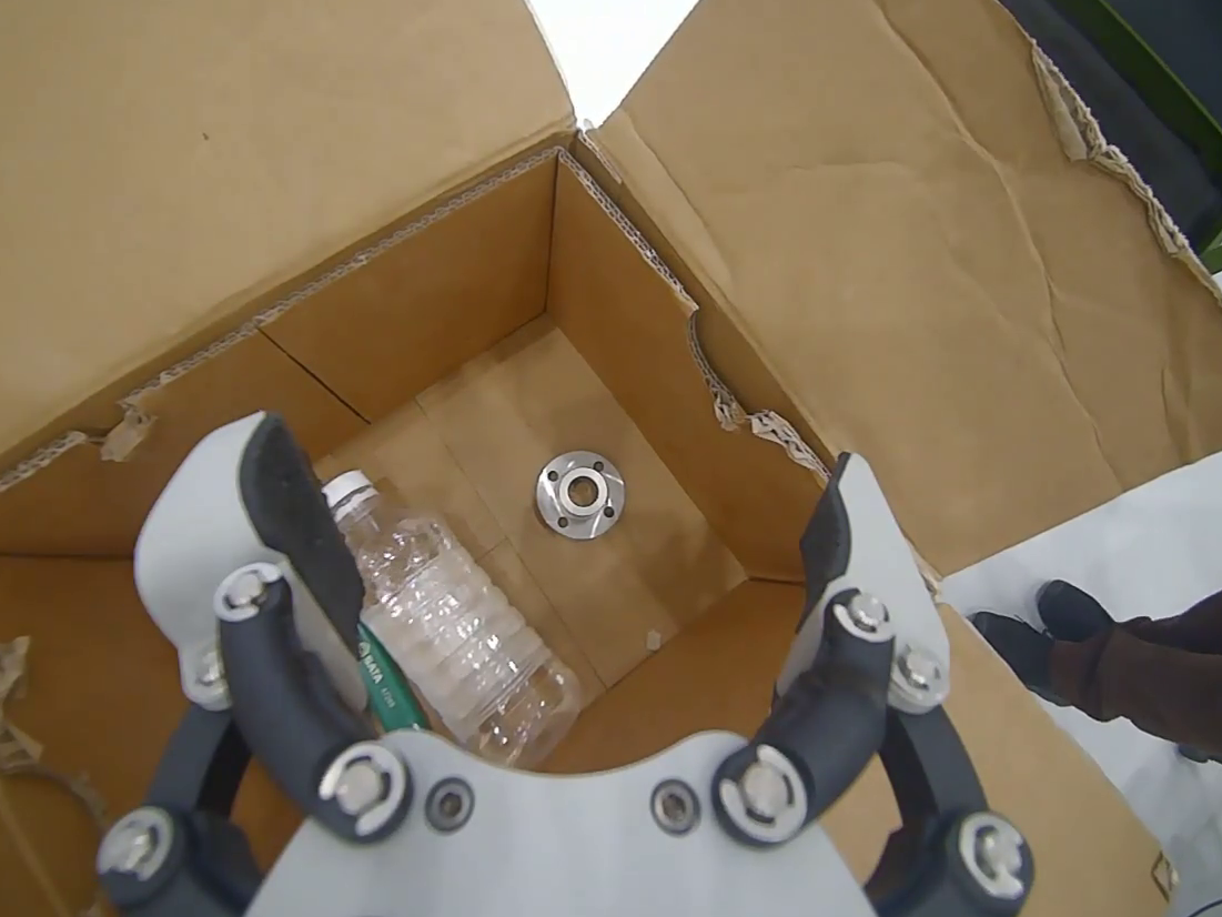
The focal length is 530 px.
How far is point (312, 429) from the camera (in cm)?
29.8
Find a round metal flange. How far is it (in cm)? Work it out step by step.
Pixel: (581, 495)
Edge pixels: (535, 495), (625, 495)
Span in the image = 625 - 535 = 90 px
Real span: about 5.7 cm
Distance = focal length * real span / span in the image = 530 * 5.7 / 90 = 33.6 cm
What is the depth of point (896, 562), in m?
0.093
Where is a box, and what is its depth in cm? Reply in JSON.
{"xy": [874, 205], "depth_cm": 18.2}
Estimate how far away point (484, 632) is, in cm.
32.3
